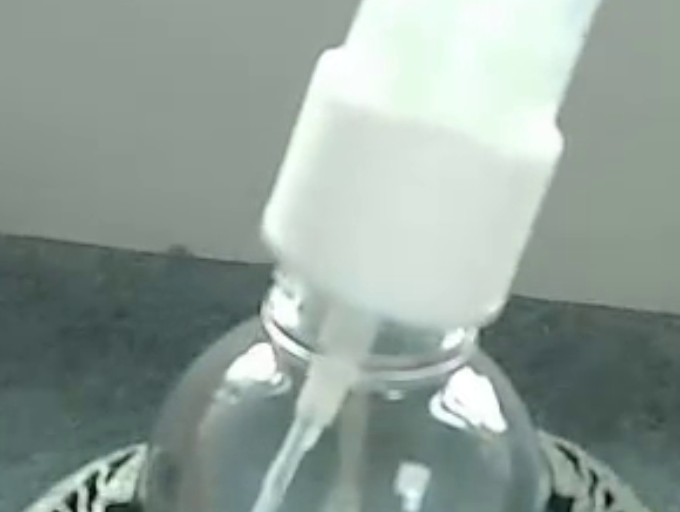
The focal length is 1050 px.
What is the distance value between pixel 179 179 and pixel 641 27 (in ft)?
0.654

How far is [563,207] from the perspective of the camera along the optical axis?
0.462 metres

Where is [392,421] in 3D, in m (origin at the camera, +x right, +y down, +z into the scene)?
(0.005, 0.016, 0.100)

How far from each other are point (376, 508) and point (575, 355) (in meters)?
0.365

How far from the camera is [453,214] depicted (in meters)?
0.089

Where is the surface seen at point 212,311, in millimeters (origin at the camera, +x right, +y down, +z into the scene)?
(-53, 23, 435)

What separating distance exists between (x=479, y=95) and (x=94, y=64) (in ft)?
1.183

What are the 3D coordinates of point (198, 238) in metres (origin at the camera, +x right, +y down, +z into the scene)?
(-0.063, -0.008, 0.467)

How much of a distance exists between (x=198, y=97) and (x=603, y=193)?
179 mm

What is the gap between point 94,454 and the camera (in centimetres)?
35.8

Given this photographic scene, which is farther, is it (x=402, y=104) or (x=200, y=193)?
(x=200, y=193)

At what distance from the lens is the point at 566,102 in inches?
17.20

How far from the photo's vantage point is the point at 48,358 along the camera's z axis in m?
0.395

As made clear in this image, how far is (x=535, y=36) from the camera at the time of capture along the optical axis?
84 mm

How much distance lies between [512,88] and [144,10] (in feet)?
1.143

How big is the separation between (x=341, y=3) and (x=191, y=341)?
0.144 meters

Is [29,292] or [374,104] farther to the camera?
[29,292]

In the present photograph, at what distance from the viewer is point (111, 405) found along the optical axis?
379mm

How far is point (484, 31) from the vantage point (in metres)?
0.083

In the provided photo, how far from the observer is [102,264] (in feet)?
1.477
